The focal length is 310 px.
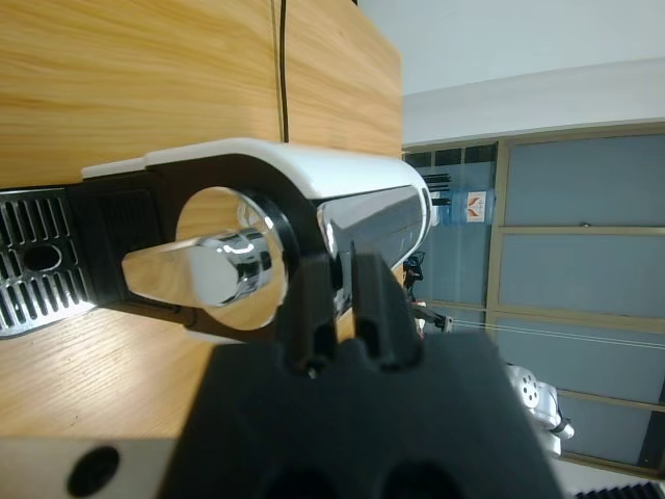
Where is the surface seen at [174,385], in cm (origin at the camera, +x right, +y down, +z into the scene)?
(-16.4, 11.5, 30.6)

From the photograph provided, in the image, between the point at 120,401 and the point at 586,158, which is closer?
the point at 120,401

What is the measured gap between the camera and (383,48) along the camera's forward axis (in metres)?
0.780

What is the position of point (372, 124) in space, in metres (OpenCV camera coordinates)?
(0.081, -0.353, 0.751)

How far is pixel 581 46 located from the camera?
1.080 metres

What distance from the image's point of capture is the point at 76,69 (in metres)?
0.214

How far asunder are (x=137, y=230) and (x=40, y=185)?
0.320 ft

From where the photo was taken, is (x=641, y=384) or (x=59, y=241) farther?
(x=641, y=384)

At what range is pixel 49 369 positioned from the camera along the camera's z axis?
0.213 metres

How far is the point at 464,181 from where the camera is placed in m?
1.437

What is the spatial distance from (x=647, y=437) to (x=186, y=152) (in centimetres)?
240.7

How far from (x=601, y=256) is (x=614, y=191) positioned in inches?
11.00

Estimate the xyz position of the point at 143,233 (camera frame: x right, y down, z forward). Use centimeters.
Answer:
(-10.9, -2.0, 17.2)

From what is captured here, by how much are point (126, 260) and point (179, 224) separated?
33 millimetres

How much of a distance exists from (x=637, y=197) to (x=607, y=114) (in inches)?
16.10

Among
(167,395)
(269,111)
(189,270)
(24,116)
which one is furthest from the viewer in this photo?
(269,111)

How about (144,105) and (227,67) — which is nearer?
(144,105)

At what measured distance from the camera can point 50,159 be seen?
20.6 cm

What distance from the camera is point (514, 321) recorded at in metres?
1.596

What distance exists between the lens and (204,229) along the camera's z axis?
140 mm

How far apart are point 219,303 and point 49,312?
153 mm

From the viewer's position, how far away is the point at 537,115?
1.160 metres

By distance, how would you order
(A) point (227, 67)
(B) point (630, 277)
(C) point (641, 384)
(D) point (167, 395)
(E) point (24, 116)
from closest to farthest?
1. (E) point (24, 116)
2. (D) point (167, 395)
3. (A) point (227, 67)
4. (B) point (630, 277)
5. (C) point (641, 384)
